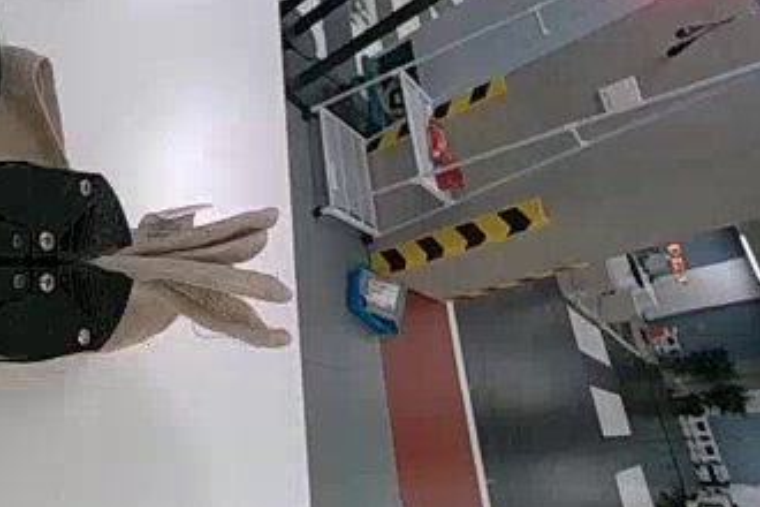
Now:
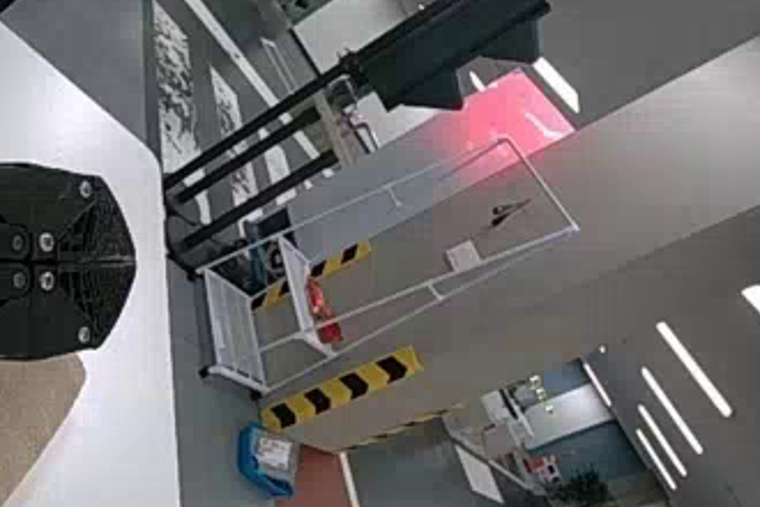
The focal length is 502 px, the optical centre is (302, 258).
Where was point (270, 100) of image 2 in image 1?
out of view
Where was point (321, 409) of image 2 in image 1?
[432, 256]
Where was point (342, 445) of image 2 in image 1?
[449, 294]
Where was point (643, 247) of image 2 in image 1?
out of view
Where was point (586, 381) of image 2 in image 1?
[738, 254]
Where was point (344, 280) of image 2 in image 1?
[470, 122]
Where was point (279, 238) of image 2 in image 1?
[401, 74]
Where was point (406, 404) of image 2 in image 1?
[525, 259]
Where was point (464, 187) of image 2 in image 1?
[637, 7]
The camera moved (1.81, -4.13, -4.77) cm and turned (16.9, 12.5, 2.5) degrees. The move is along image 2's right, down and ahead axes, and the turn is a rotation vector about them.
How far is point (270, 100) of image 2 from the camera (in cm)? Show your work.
Match in image 1: out of view, so can't triangulate
Estimated depth ≈ 629.9 cm
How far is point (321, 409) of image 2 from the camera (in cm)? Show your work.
Match in image 1: (432, 256)
Lens distortion: small
Without the rotation = (432, 256) rotated by (-16.9, -12.5, -2.5) degrees = (325, 403)
Parallax in y = 403 - 409 = -6 px, too small to triangulate
Estimated depth ≈ 227.9 cm
